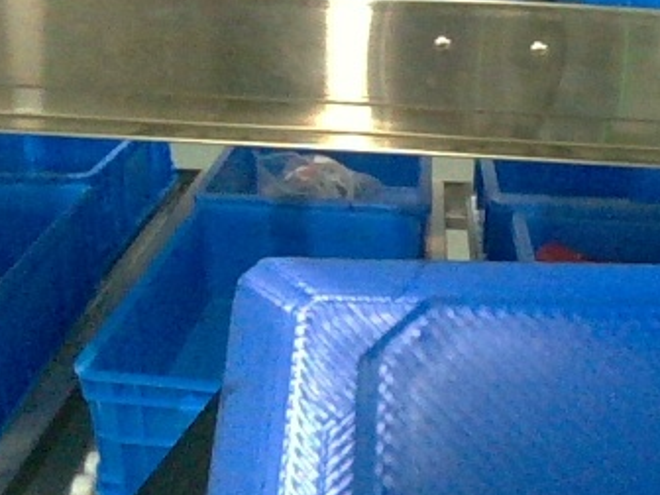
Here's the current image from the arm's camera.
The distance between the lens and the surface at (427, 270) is 77 mm.
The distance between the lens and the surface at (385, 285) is 76 mm.
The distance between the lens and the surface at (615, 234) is 1107 mm.
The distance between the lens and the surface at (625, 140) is 479 mm.
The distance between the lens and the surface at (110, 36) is 492 mm.
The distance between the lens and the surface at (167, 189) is 1578 mm.
